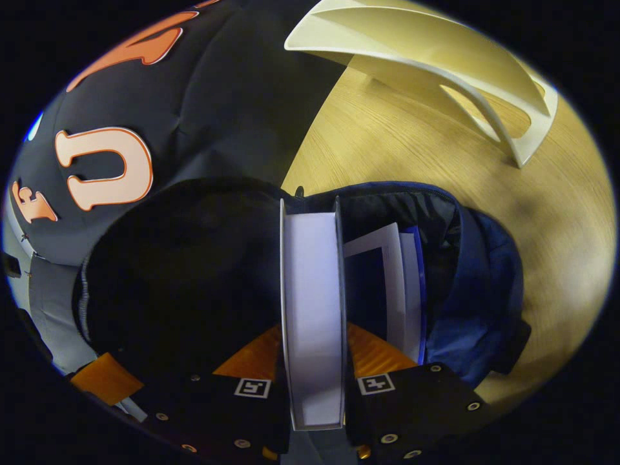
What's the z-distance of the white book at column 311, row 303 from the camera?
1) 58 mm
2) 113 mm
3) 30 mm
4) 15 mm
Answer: 2
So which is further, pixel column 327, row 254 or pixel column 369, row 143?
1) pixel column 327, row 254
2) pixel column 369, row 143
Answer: 2
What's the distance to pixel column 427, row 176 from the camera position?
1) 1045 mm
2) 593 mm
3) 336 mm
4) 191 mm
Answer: 4
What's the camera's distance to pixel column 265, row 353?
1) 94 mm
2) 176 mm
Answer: 1
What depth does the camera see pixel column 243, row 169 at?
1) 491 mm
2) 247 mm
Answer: 1
